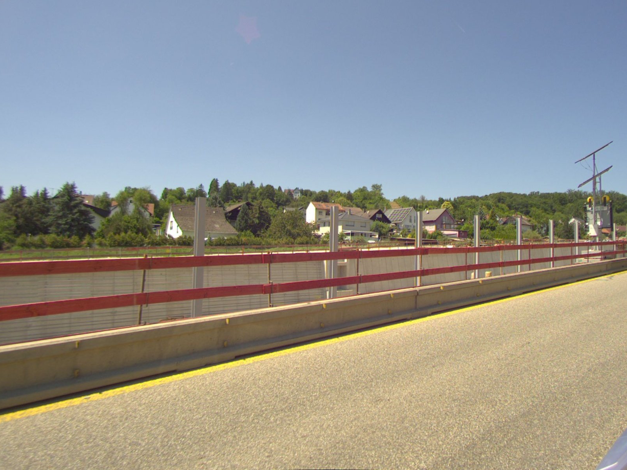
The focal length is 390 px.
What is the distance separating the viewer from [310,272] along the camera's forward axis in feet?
131

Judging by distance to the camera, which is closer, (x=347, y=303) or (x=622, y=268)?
(x=622, y=268)

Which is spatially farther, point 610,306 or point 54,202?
point 54,202

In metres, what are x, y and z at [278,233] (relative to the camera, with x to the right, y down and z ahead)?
(-6.75, -0.32, 74.84)

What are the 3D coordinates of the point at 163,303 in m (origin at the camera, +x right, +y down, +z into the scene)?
(-11.58, 5.12, 30.92)

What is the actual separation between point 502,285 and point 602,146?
58.3 feet

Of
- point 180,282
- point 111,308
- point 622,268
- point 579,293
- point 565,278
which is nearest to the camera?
point 579,293

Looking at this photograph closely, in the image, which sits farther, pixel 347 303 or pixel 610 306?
pixel 347 303

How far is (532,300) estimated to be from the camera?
851 centimetres

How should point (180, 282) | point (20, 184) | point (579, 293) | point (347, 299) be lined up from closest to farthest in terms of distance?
point (579, 293)
point (180, 282)
point (347, 299)
point (20, 184)

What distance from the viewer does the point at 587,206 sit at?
21.7m

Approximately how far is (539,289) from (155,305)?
27.6 m

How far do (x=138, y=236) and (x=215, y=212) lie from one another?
24582 mm

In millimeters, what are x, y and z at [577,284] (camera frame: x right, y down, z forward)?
(7767, 1399, 11077)

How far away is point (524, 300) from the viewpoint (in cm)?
841

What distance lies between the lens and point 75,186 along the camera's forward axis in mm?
63918

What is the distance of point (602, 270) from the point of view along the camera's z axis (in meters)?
13.8

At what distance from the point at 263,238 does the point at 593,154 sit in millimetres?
62930

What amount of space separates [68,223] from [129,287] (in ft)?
132

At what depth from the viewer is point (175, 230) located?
67.9 metres

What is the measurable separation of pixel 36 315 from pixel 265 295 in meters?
16.9

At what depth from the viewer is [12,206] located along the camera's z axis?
198 feet

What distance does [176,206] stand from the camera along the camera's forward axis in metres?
71.9
